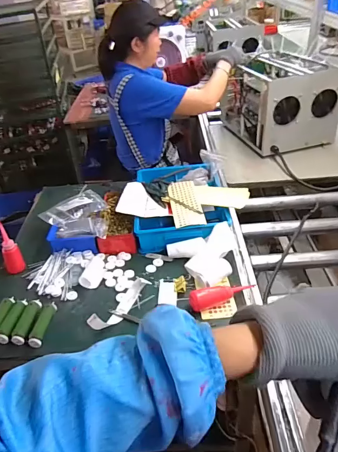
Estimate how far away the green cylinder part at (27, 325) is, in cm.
83.3
